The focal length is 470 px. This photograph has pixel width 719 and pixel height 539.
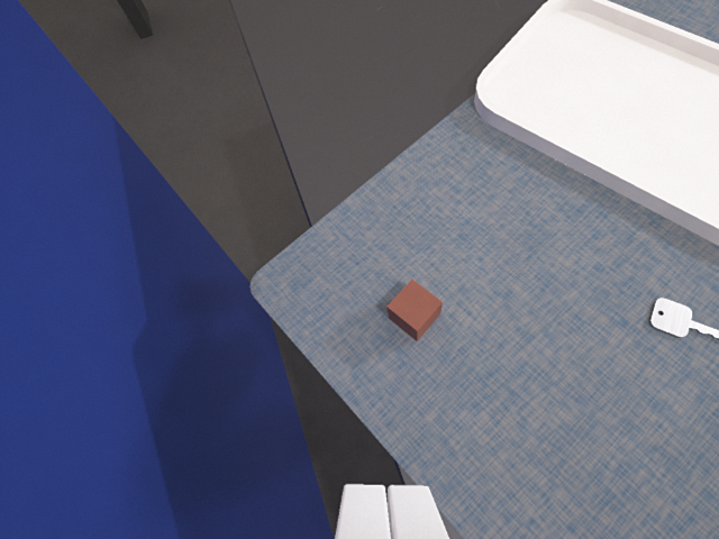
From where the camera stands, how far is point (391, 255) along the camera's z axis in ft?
1.262

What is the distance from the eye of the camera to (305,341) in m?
0.362

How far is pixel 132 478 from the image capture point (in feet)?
1.217

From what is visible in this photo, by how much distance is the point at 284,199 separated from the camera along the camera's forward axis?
4.653 feet

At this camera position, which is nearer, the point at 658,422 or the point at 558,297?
the point at 658,422

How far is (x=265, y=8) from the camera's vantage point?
20.57 inches

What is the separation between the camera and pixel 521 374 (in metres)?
0.337

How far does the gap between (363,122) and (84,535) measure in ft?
1.253

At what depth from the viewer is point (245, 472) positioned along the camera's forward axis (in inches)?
24.97

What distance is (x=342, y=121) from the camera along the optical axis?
44.7cm

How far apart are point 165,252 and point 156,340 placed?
6.70 inches

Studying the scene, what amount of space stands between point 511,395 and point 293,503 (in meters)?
0.621

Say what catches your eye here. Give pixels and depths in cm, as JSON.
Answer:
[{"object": "tray", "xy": [615, 104], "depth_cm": 41.9}, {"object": "key", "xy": [676, 320], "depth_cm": 33.7}, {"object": "cube", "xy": [415, 310], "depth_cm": 33.4}]

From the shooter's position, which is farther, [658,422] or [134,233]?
[134,233]

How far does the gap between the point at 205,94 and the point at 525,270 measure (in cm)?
154.1

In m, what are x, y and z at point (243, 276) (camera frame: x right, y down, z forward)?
(-0.272, 0.017, 1.105)

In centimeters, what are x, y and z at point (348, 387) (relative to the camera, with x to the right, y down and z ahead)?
(-0.8, 8.6, 34.5)

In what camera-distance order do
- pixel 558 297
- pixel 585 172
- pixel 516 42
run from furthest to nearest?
pixel 516 42 > pixel 585 172 > pixel 558 297
